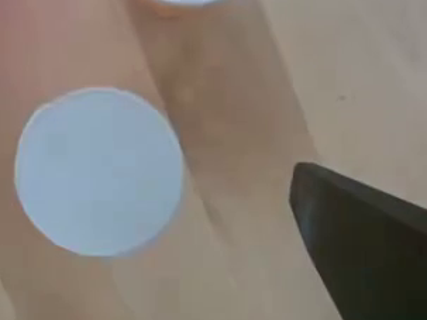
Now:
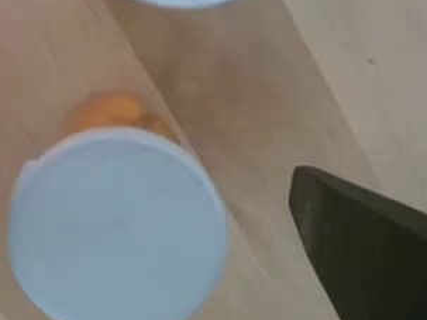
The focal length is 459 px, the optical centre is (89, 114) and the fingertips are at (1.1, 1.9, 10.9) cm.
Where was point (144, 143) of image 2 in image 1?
[133, 100]
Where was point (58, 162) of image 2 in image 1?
[64, 106]
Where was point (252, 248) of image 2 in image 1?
[220, 242]
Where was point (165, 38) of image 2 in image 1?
[172, 53]
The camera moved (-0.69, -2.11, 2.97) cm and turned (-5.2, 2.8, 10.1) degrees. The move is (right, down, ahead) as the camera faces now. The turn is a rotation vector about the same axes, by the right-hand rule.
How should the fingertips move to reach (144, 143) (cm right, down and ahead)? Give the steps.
Match in image 1: (133, 100)
Lens distortion: small
Corrected for the turn = (133, 100) rotated by (5.2, -2.8, -10.1) degrees = (104, 53)
Shift in y = 53 − 143 = -90 px
Pixels from centre = 53 − 114 = -61 px
Depth = (focal length × move down − pixels from centre × move ahead) / shift = (459 × (-2.11) − (-61) × 2.97) / (-90) = (-968.49 − (-181.17)) / (-90) = -787.32 / (-90) = 8.7 cm
Right of the camera = (x − centre x) × depth / focal length = (144 − 89) × 8.7 / 459 = 1.0 cm
Down from the camera = (y − centre y) × depth / focal length = (143 − 114) × 8.7 / 459 = 0.5 cm
Offset = (right, down, depth) − fingertips = (1.0, 0.5, 8.7) − (1.1, 1.9, 10.9) = (-0.1, -1.4, -2.2) cm
Would the fingertips close on that exact spot? no
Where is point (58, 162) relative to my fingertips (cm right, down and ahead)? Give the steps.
Match in image 1: (64, 106)
Lens distortion: small
Corrected for the turn = (64, 106) rotated by (5.2, -2.8, -10.1) degrees = (37, 71)
Shift in y = 71 − 162 = -91 px
Pixels from centre = 71 − 114 = -43 px
Depth = (focal length × move down − pixels from centre × move ahead) / shift = (459 × (-2.11) − (-43) × 2.97) / (-91) = (-968.49 − (-127.71)) / (-91) = -840.78 / (-91) = 9.2 cm
Right of the camera = (x − centre x) × depth / focal length = (58 − 89) × 9.2 / 459 = -0.6 cm
Down from the camera = (y − centre y) × depth / focal length = (162 − 114) × 9.2 / 459 = 1.0 cm
Offset = (right, down, depth) − fingertips = (-0.6, 1.0, 9.2) − (1.1, 1.9, 10.9) = (-1.7, -0.9, -1.7) cm
Would the fingertips close on that exact spot? maybe
